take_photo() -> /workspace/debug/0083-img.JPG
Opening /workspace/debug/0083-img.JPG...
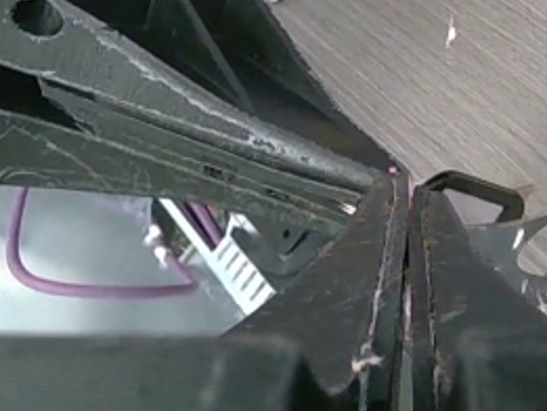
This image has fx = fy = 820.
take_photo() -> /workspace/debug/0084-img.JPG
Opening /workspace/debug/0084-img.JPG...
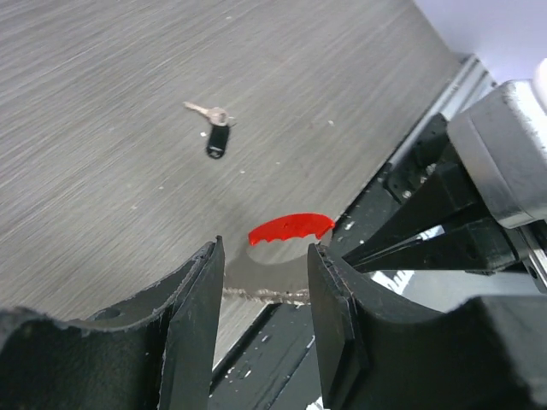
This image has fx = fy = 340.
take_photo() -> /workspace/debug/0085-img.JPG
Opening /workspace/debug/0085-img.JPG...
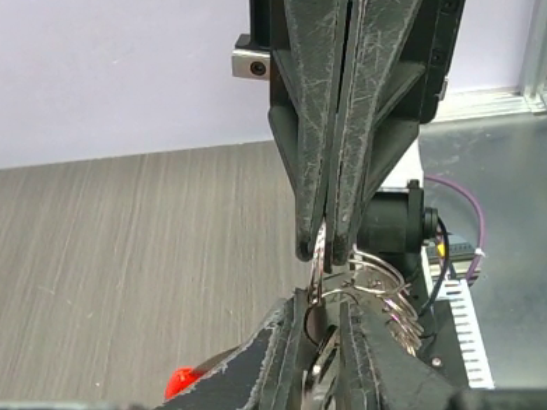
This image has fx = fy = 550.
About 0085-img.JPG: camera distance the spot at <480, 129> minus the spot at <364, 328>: 67 centimeters.
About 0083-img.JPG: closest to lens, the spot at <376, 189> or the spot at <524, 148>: The spot at <376, 189>.
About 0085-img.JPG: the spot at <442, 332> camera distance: 58 centimeters.
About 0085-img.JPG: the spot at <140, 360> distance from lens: 63 centimeters.
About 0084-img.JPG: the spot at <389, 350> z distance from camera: 5 centimeters.
